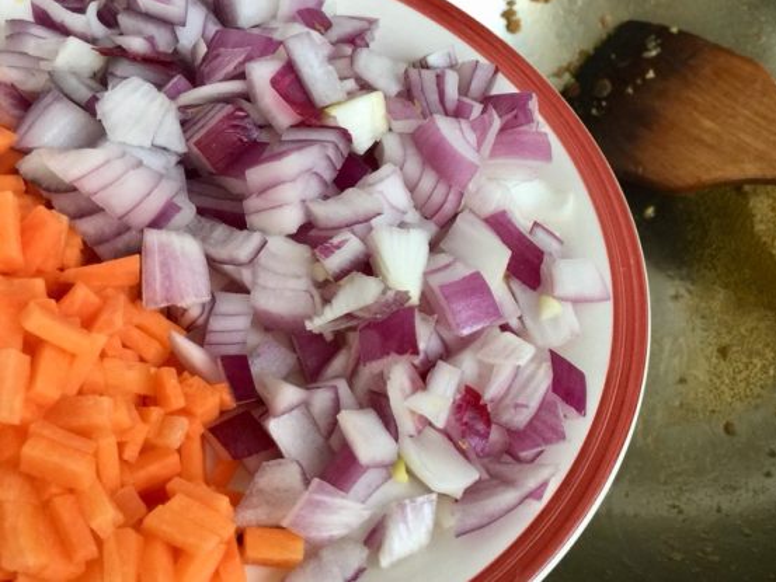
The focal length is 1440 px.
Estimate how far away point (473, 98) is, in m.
0.40
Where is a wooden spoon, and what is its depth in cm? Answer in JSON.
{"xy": [769, 139], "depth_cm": 44.8}
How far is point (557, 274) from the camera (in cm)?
37.9
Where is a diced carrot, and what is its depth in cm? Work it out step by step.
Position in the image: (59, 330)
Endpoints: (23, 310), (100, 349)
Apparent size = sqrt((100 - 23)^2 + (349 - 310)^2) = 86 px
Actual size: about 1.9 cm
Distance from the camera = focal length * actual size / apparent size = 1440 * 1.9 / 86 = 31.8 cm
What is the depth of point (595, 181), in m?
0.41
